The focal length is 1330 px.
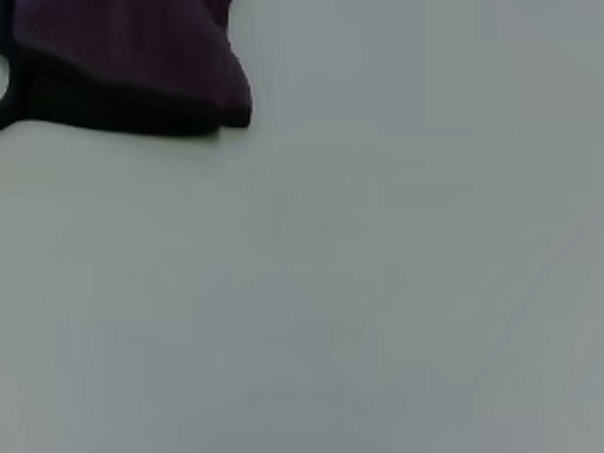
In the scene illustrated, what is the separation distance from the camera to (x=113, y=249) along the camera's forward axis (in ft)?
1.80

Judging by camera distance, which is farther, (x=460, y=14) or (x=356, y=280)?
(x=460, y=14)

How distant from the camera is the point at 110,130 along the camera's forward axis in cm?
58.2

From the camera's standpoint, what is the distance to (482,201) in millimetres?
585

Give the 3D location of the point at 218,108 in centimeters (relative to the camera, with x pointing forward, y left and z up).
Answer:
(58.1, 3.6, 5.1)

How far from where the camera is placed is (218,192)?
1.872 feet

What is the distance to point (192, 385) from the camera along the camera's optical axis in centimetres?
52.0

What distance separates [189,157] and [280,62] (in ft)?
0.23

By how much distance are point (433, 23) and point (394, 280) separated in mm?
144

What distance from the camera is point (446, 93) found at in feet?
2.02

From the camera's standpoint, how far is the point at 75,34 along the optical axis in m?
0.59

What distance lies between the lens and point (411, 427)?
1.712 feet

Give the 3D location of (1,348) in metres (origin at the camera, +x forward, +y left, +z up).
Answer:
(0.518, 0.118, -0.048)

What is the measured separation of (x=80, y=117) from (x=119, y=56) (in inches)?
1.30

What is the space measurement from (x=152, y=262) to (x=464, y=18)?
0.20 metres

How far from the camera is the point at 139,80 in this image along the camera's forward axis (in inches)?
22.83

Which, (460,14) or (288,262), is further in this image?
(460,14)

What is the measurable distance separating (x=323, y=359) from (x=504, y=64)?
7.06 inches

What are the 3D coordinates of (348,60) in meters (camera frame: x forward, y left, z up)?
(0.619, -0.021, 0.076)

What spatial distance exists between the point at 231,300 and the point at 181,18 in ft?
0.45
